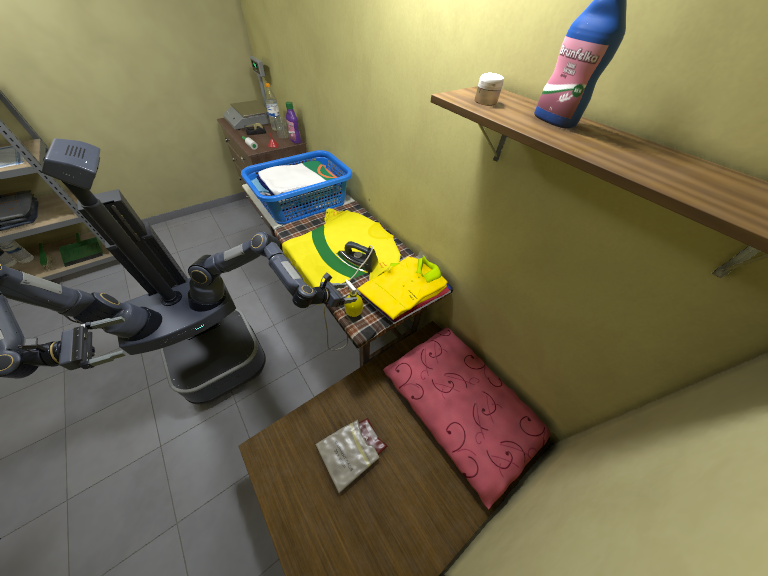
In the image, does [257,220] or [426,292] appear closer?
[426,292]

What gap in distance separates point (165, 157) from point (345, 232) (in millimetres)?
2008

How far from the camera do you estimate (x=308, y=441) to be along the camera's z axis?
1.295 meters

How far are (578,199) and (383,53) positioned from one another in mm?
1009

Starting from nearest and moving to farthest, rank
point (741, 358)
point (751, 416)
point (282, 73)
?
point (751, 416) → point (741, 358) → point (282, 73)

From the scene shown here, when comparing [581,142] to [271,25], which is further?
[271,25]

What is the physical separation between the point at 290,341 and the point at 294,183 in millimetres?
1061

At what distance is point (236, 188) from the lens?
2961 millimetres

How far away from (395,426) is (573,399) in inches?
30.97

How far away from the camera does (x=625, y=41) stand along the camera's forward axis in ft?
2.024

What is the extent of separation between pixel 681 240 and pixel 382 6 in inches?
51.19

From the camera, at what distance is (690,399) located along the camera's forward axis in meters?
0.731

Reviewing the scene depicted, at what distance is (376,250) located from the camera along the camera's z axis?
63.19 inches

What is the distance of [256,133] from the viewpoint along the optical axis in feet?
7.360

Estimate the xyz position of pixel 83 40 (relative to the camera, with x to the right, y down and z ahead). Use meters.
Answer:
(-1.951, -1.607, 1.807)

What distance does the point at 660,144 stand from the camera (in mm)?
638

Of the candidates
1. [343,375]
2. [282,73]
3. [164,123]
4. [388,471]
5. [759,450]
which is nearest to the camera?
[759,450]

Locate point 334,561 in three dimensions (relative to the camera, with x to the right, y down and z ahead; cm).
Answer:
(-18.5, 102.5, 104.3)

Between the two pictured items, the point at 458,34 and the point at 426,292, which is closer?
the point at 458,34

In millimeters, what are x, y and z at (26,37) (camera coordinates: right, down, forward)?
(-2159, -1513, 1681)

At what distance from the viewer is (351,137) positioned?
1666mm

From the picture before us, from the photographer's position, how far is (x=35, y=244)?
7.543 ft

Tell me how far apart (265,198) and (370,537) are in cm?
164.7
